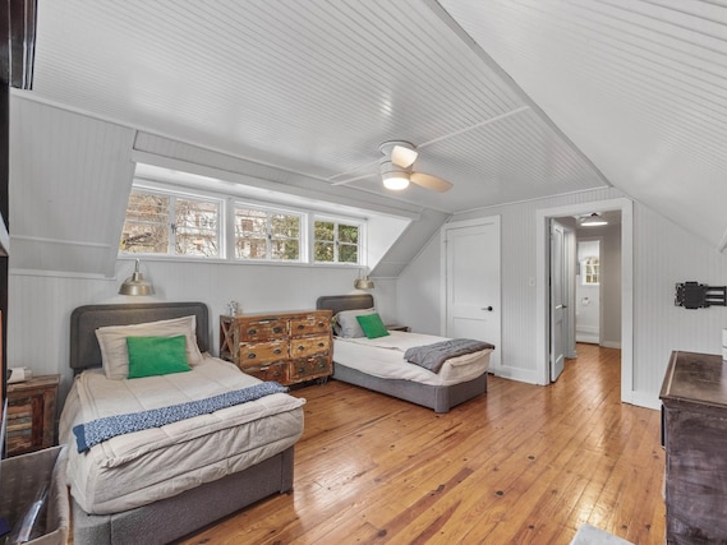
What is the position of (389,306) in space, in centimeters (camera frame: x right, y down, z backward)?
(45, 59, -607)

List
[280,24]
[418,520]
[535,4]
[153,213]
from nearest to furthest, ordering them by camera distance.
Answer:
[535,4], [280,24], [418,520], [153,213]

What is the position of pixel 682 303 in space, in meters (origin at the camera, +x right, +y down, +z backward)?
(3.15, 0.30, -3.35)

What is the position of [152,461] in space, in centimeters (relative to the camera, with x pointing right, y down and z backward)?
(-100, 90, -177)

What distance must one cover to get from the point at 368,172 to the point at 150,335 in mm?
2497

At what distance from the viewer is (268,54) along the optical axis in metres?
1.74

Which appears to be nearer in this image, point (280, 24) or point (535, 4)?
point (535, 4)

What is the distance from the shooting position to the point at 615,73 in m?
0.99

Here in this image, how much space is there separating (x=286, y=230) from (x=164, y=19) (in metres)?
3.28

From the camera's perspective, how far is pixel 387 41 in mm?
1624

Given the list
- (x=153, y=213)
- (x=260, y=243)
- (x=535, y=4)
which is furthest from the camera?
(x=260, y=243)

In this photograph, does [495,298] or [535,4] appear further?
[495,298]

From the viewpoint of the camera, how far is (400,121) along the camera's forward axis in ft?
7.85

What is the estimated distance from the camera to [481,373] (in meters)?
3.96

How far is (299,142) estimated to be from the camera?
2.85 metres

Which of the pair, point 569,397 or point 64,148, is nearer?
point 64,148

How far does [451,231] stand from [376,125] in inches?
127

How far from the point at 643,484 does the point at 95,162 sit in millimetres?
4371

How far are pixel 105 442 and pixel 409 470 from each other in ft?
5.92

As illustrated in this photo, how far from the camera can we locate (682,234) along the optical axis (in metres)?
3.37

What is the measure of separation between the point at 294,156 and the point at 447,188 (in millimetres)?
1372

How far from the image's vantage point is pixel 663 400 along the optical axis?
1.52 m

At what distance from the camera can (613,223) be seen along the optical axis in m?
6.38
